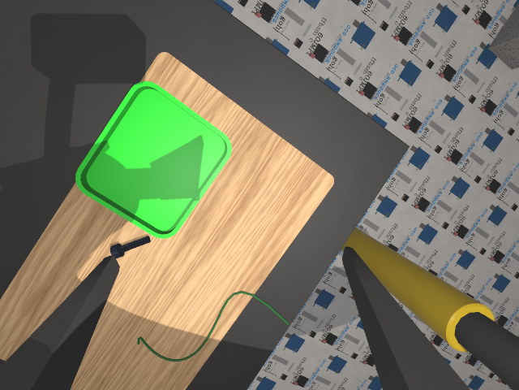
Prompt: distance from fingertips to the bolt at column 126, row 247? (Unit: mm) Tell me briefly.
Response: About 322mm.

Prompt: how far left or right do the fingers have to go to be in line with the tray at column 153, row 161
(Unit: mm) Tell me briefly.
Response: 124mm to the left.

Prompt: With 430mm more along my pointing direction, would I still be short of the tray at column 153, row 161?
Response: no

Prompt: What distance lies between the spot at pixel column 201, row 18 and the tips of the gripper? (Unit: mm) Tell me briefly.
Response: I'd put it at 357mm.

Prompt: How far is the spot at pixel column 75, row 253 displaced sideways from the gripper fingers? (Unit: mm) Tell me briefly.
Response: My estimate is 238mm to the left.

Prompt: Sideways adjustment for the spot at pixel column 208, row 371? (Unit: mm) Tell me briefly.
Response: I'd say 66mm to the left.

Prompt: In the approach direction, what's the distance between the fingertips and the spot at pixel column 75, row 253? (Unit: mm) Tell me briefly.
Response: Still 196mm.

